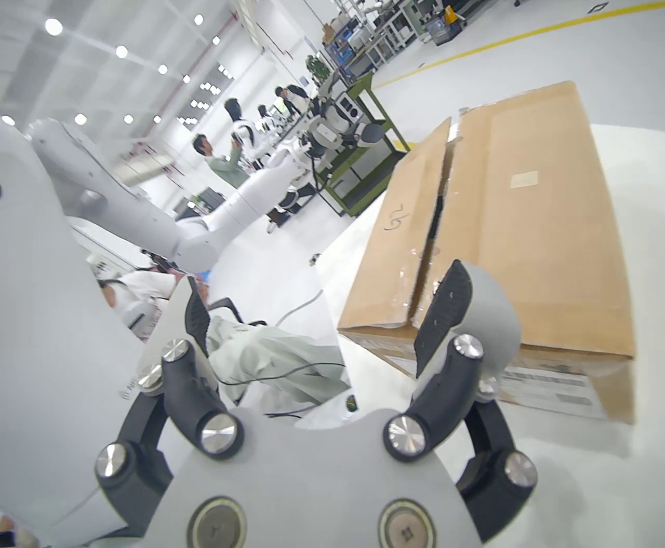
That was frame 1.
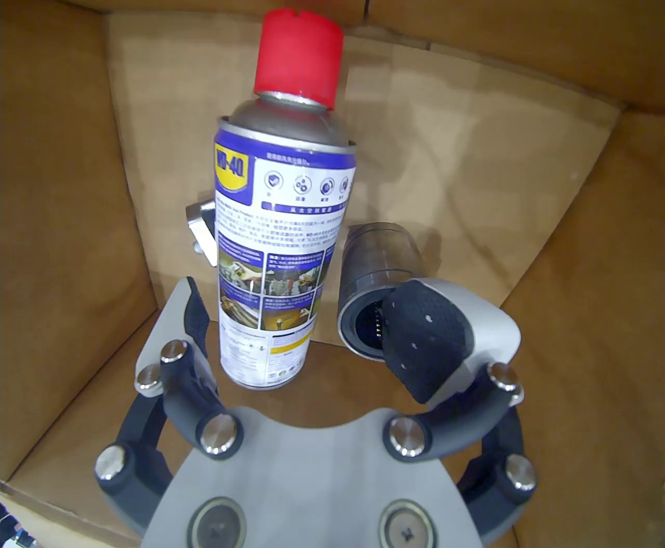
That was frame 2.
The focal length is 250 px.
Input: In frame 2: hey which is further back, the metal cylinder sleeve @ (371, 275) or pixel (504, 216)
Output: pixel (504, 216)
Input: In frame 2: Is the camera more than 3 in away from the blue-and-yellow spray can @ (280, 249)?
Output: Yes
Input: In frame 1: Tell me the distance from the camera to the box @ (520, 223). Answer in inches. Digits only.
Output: 7.8
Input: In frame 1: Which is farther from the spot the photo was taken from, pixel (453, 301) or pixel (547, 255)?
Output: pixel (547, 255)
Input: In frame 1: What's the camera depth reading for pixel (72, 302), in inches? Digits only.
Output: 9.9
